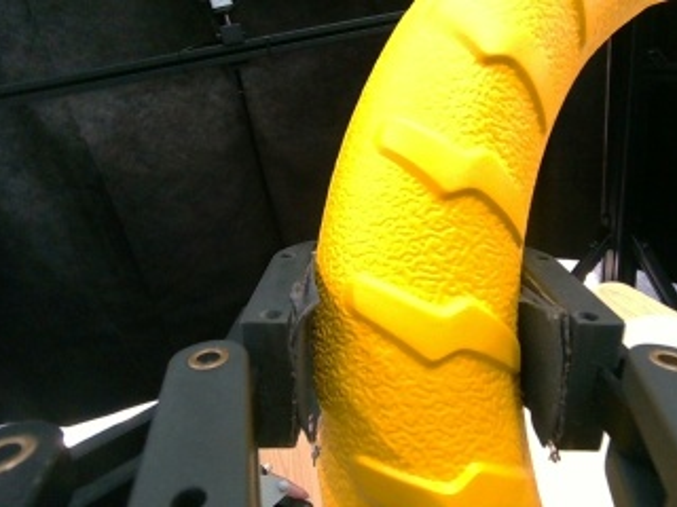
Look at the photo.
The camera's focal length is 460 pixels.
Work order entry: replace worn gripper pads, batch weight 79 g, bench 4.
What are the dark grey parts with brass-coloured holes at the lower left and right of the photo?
They are the fingers and linkages of a gripper.

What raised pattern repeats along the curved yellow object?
Raised, angled chevron-like bars repeat along its wrinkled surface.

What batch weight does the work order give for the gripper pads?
The work order gives a batch weight of 79 g.

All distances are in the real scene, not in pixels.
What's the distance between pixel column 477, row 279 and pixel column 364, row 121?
approximately 3.4 cm

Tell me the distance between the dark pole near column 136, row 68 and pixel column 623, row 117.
approximately 121.4 cm

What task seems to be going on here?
A gripper seems to be grasping and holding up a curved yellow object.

